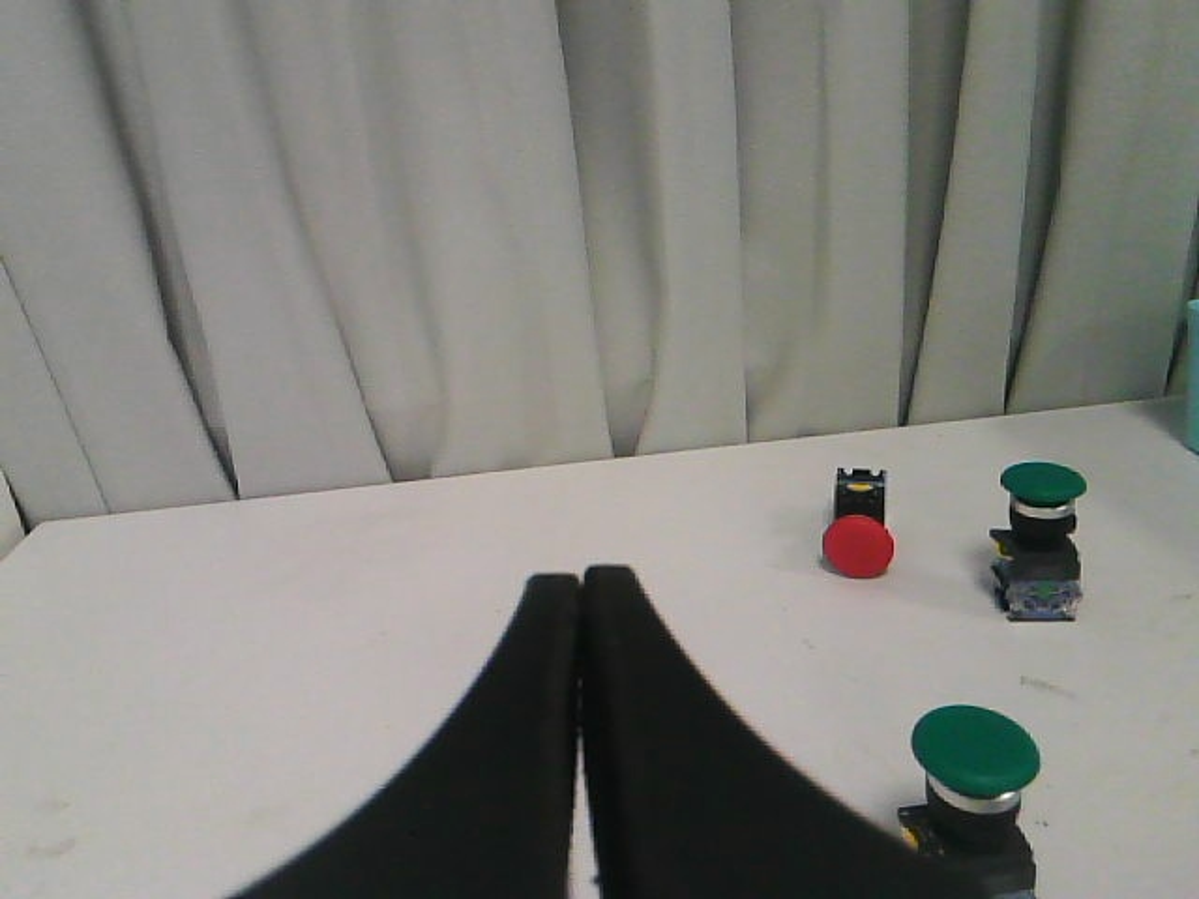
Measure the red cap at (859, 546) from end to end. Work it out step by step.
Actual size ≈ 3.7 cm
Endpoints: (823, 546), (892, 546)
Apparent size = 892 - 823 = 69 px
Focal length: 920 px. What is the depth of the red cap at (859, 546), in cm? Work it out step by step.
Depth = focal length · actual size / apparent size = 920 · 3.7 / 69 = 49.3 cm
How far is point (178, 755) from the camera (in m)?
0.425
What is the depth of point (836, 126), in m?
0.597
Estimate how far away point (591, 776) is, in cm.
9.0
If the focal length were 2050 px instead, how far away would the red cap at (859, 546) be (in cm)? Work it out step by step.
Depth = focal length · actual size / apparent size = 2050 · 3.7 / 69 = 109.9 cm
